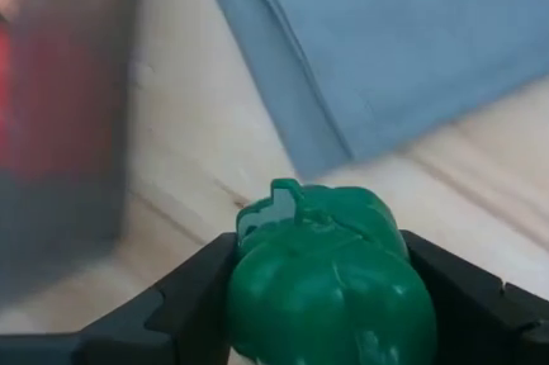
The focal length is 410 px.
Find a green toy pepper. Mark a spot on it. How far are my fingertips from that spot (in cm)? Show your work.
Where the fingertips would meet: at (315, 245), depth ≈ 10.9 cm
Green toy pepper: at (331, 312), depth ≈ 7.2 cm
Forward = object depth − fingertip depth = 7.2 − 10.9 = -3.7 cm
Right of the fingertips ≈ -0.1 cm
Down from the fingertips ≈ 0.6 cm
Total distance = √(forward² + right² + down²) = √((-3.7)² + (-0.1)² + 0.6²) = 3.7 cm
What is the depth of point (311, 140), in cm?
17.4
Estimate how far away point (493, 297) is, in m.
0.067
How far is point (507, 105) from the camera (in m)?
0.167
